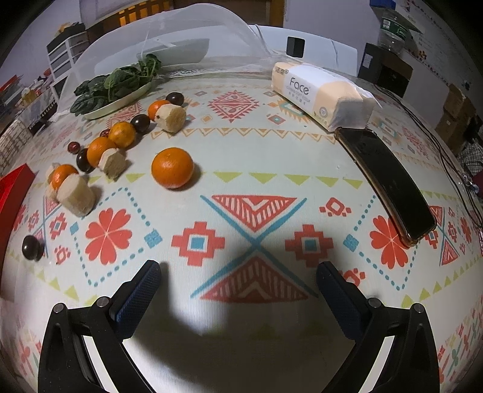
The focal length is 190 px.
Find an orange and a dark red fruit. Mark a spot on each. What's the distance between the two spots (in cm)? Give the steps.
Orange: pixel (171, 167), depth ≈ 13.0 cm
Dark red fruit: pixel (175, 97), depth ≈ 21.3 cm
Gap across the image ≈ 12.8 cm
Depth gap = 21.3 - 13.0 = 8.3 cm
Total distance = sqrt(gap across the image^2 + depth gap^2) = sqrt(12.8^2 + 8.3^2) = 15.3 cm
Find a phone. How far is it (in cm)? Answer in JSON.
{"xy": [389, 186], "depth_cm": 13.8}
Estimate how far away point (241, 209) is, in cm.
13.8
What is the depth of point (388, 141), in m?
0.21
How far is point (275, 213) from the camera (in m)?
0.14
